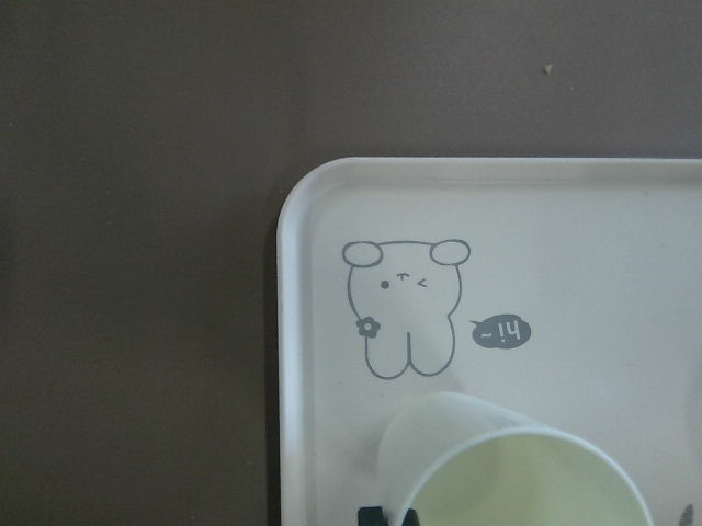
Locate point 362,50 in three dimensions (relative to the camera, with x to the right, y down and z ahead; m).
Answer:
(0.005, -0.101, 0.238)

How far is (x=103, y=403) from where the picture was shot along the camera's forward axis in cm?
21.9

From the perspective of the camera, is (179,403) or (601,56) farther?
(601,56)

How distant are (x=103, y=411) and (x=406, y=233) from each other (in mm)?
154

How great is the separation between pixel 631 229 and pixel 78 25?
0.27 metres

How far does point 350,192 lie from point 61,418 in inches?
6.24

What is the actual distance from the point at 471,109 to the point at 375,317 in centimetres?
10.9

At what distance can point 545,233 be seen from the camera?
244 millimetres

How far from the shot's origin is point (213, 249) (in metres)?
0.23

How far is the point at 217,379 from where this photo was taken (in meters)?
0.23

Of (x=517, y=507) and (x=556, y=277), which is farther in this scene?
(x=556, y=277)

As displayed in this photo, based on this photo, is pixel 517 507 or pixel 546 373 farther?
pixel 546 373

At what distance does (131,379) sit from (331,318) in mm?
91

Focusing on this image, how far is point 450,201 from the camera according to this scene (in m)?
0.24

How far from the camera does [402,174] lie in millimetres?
235

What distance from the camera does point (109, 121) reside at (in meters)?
0.22

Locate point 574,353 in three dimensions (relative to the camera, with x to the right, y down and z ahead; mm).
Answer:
(106, 42, 244)

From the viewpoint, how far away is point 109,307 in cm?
22.1

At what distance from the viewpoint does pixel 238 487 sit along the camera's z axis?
0.737 feet

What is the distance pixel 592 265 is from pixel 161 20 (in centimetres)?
23.0

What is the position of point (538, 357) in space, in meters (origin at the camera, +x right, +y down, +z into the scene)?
(0.088, 0.044, 0.242)
